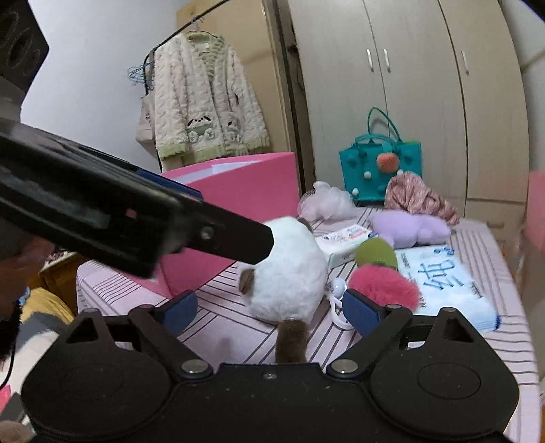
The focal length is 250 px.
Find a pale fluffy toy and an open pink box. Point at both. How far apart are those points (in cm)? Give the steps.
Pale fluffy toy: at (325, 204), depth ≈ 37.0 cm
Open pink box: at (238, 184), depth ≈ 29.3 cm
Offset across the image ≈ 12.1 cm
Depth offset = 37.0 − 29.3 = 7.7 cm
Total distance = √(offset across the image² + depth offset²) = √(12.1² + 7.7²) = 14.3 cm
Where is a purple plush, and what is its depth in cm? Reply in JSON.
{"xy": [409, 228], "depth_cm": 25.8}
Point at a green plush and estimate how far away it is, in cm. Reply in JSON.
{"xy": [376, 252], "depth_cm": 21.8}
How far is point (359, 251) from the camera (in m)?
0.23
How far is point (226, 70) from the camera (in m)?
1.01
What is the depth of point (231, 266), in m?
0.29
